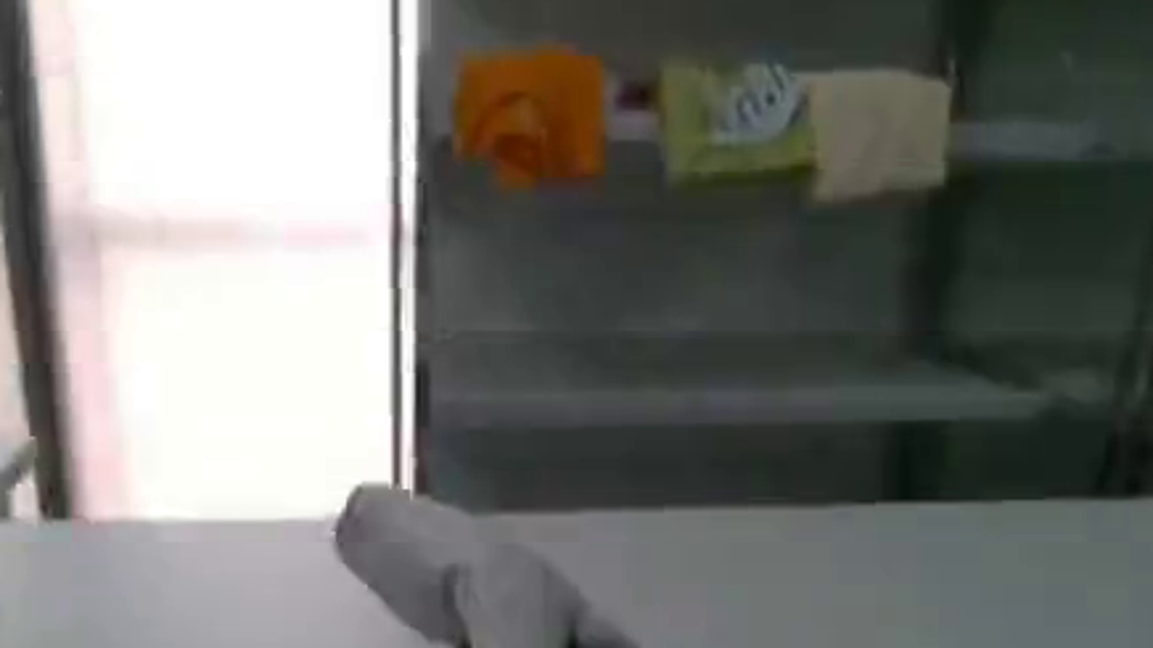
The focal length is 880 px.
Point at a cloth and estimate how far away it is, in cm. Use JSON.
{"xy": [532, 93], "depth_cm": 103.2}
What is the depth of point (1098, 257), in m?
1.297
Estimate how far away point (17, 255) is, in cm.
159.8
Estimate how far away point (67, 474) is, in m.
1.737
